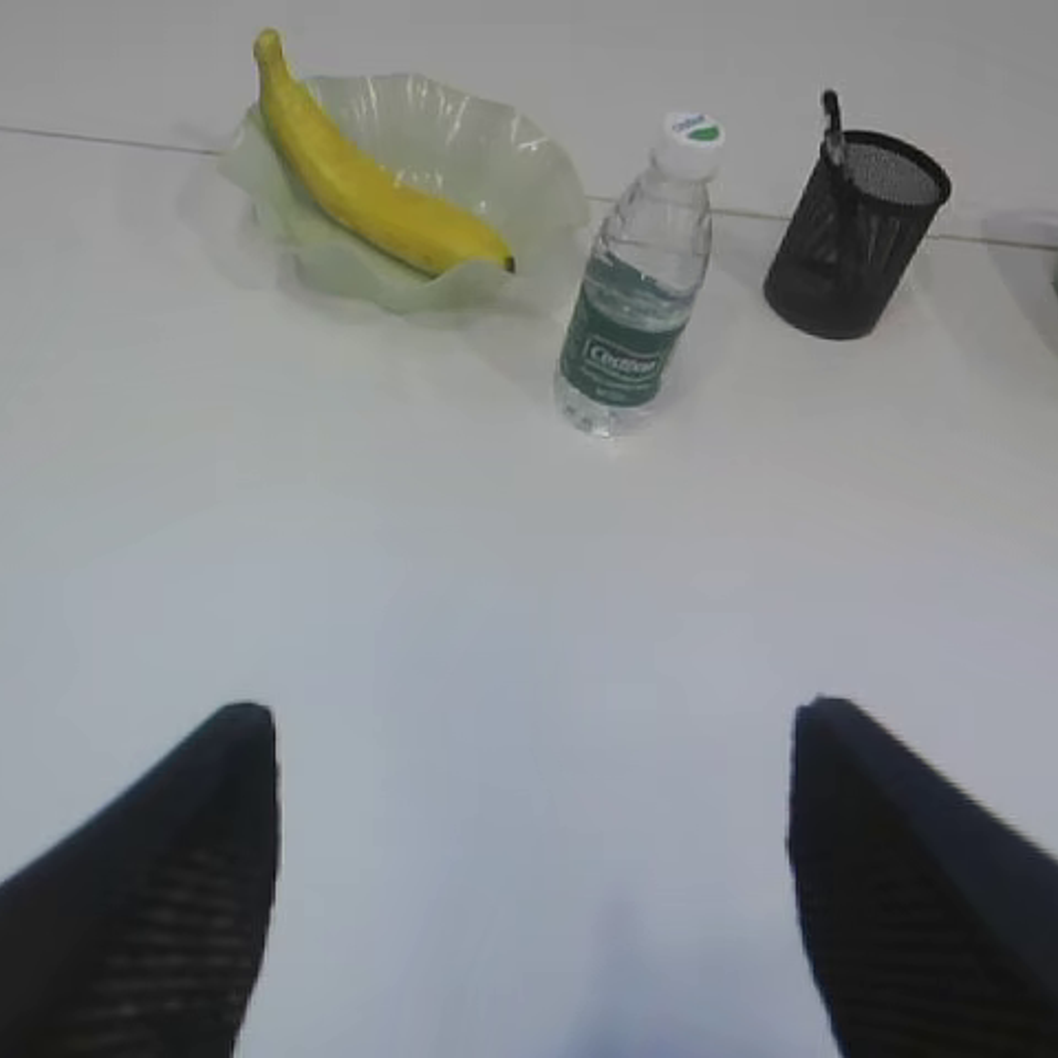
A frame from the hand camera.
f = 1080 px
How far from the bottle seen at x=644, y=270 is the banana seen at x=430, y=232? In centimeters, please.
Answer: 16.4 centimeters
Would a ruler show the bottle as wider than 2.4 centimeters?
Answer: yes
Nearer to camera: the banana, or the bottle?
Answer: the bottle
Guess the length of the bottle. In centimeters, please.
Answer: 17.3 centimeters
